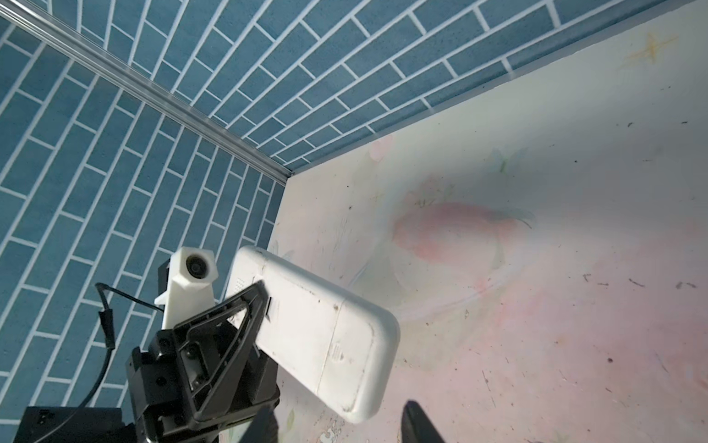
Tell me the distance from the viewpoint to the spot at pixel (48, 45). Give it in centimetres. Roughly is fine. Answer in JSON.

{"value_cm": 54}

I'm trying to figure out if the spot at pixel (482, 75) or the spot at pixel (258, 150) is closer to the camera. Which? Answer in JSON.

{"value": "spot at pixel (482, 75)"}

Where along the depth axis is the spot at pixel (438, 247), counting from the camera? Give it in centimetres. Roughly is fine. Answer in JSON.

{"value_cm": 39}

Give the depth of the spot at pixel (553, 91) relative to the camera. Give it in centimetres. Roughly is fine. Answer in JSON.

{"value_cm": 37}

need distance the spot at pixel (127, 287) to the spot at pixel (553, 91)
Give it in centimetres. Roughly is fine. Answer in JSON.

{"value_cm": 74}

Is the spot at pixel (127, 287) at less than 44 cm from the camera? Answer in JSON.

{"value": false}

